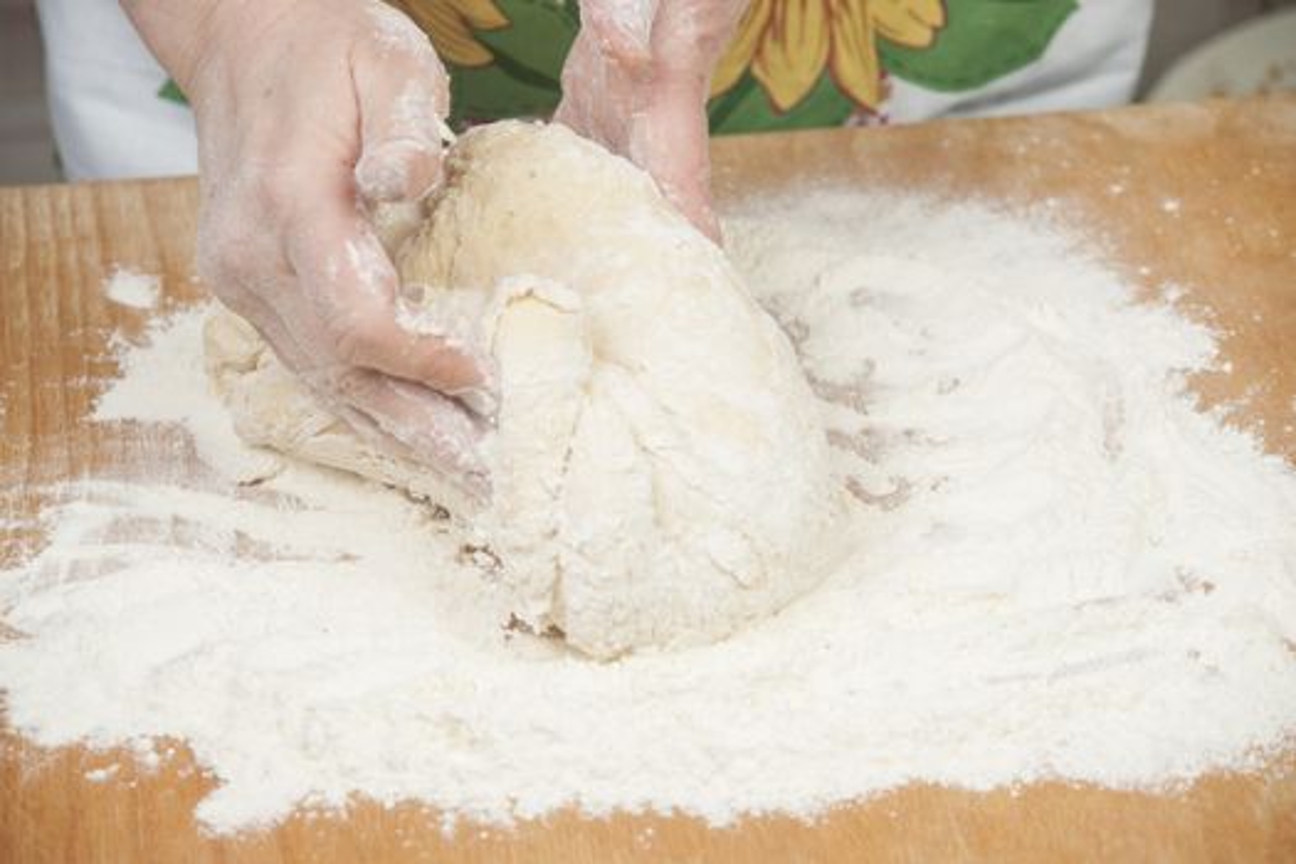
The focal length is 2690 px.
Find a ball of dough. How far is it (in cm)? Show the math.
Pixel: (603, 401)
Endpoints: (445, 178), (761, 613)
Span in pixels = sqrt((761 - 445)^2 + (613 - 178)^2) = 538 px
True span: about 20.0 cm
Depth = focal length * true span / span in pixels = 2690 * 20.0 / 538 = 100.0 cm
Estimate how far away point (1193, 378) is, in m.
1.147
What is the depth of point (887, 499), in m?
1.077
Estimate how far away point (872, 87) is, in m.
1.367
